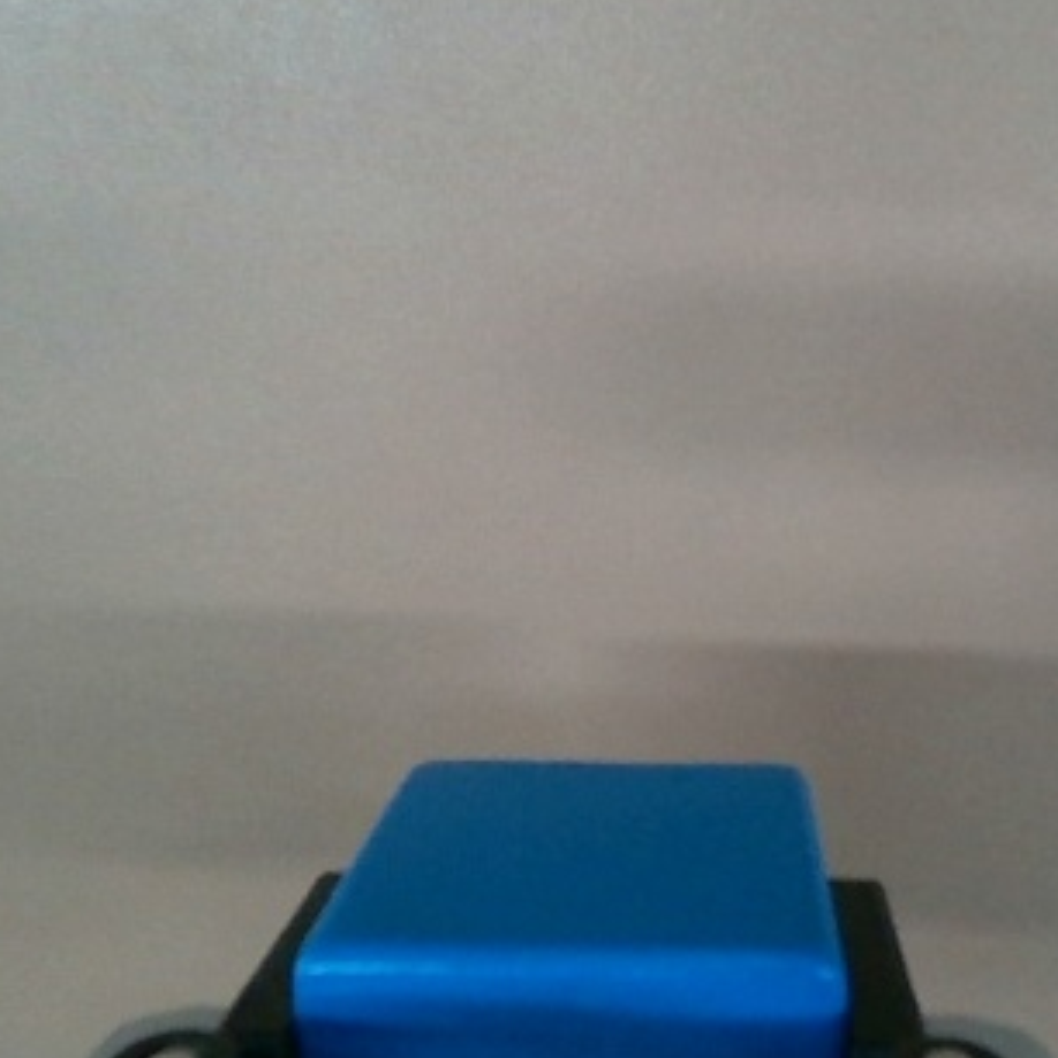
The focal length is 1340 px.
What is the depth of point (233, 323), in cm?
23.6
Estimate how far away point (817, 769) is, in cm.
25.3
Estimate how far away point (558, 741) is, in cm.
25.3
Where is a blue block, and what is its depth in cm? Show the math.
Position in the image: (575, 987)
Edges: (299, 1026), (845, 1026)
Apparent size = 845 - 299 = 546 px
Physical size ~ 5.0 cm
Depth = focal length * physical size / apparent size = 1340 * 5.0 / 546 = 12.3 cm
